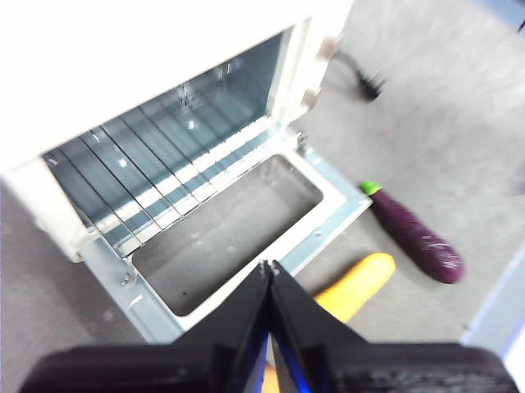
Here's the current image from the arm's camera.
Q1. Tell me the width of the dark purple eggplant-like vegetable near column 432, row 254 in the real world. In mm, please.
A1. Probably around 38 mm.

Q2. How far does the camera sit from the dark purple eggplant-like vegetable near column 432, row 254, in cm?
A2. Somewhere near 44.7 cm.

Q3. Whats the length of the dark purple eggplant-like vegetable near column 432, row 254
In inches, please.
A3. Roughly 6.5 in at its longest.

